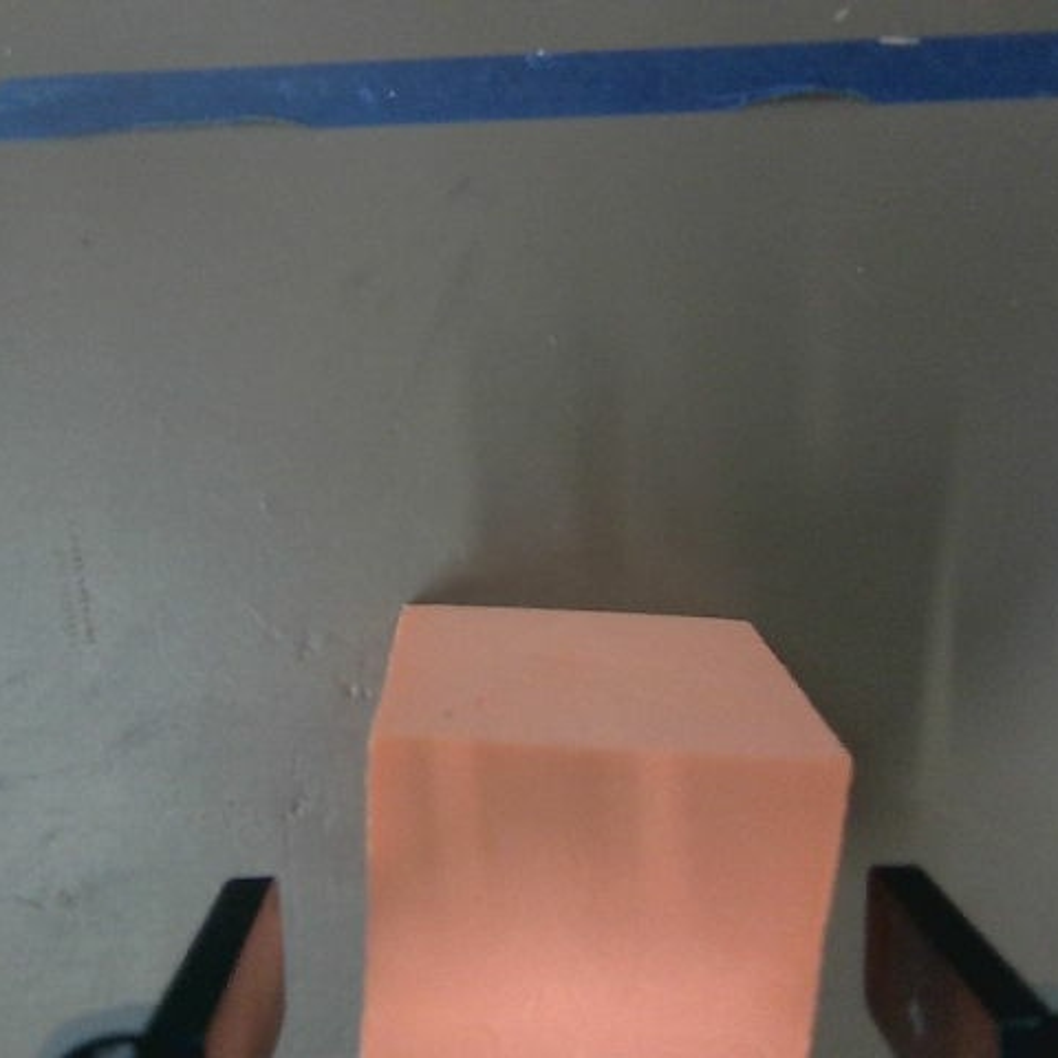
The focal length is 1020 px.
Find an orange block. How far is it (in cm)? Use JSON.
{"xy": [607, 792], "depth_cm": 12.6}
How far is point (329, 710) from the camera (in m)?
0.189
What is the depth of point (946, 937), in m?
0.124
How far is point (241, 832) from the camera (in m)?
0.195
